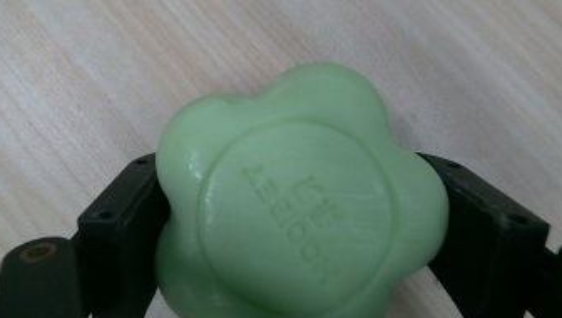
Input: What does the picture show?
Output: A light green, flower-shaped object with raised lettering sits between two black gripper fingers above a pale wood-grain surface.
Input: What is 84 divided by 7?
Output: It's 12
Input: Guess how far the green flower-shaped soap at (298, 220) is from the lens.
Output: 65 mm
Input: How far is pixel (350, 201) from me, looking through this camera?
Output: 66 mm
Input: So is pixel (536, 61) further from the camera than 70 mm, would you say? Answer yes or no.
Output: Yes
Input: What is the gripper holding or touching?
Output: A green flower-shaped object
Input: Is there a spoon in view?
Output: No, there is no spoon in view.
